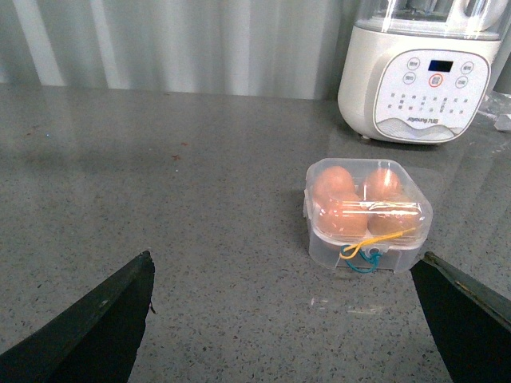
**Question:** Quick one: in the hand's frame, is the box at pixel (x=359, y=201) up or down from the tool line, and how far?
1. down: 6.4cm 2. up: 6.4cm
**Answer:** 1.

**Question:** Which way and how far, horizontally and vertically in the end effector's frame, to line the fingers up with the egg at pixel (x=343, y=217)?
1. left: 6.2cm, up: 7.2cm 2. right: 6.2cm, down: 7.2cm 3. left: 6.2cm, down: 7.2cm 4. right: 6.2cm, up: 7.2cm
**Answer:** 2.

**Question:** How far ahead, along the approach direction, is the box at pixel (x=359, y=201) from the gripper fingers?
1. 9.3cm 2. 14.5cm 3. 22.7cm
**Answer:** 2.

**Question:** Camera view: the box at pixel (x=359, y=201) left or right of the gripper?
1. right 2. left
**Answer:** 1.

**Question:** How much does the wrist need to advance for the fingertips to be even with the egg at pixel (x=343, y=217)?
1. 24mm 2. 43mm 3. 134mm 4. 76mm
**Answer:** 3.

